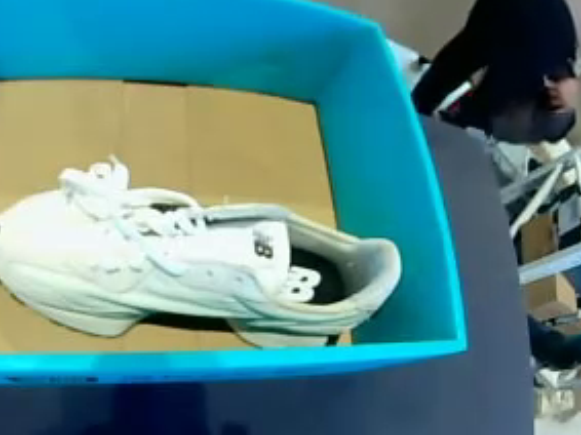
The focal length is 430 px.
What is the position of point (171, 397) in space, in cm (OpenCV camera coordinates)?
(-9.1, 13.9, 30.7)

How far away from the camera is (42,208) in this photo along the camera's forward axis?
26.1 cm

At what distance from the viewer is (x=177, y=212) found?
0.27 m

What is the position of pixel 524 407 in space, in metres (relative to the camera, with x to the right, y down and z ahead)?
(0.330, 0.224, 0.483)

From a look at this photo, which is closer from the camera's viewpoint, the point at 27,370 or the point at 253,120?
the point at 27,370

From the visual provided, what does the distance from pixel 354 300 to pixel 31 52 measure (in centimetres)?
35.0

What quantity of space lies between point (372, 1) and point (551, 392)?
72.35 inches

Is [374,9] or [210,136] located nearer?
[210,136]

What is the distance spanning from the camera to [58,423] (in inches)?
10.26

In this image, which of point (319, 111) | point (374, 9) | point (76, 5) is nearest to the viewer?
point (76, 5)

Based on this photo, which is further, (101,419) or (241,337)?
(241,337)

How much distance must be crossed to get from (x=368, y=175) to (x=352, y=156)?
3.5 cm

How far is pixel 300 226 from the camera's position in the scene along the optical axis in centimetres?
31.0

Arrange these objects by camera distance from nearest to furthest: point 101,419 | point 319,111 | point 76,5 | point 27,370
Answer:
point 27,370
point 101,419
point 76,5
point 319,111

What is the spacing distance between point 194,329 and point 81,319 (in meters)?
0.10

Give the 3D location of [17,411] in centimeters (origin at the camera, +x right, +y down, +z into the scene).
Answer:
(-20.1, 13.9, 25.0)

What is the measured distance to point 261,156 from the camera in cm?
43.2

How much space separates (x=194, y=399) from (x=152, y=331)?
6.4cm

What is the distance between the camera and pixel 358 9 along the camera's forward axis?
1740mm

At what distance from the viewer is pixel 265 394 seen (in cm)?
34.0

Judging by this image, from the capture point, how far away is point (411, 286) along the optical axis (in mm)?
333

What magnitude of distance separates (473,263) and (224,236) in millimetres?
374

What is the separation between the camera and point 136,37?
357 millimetres
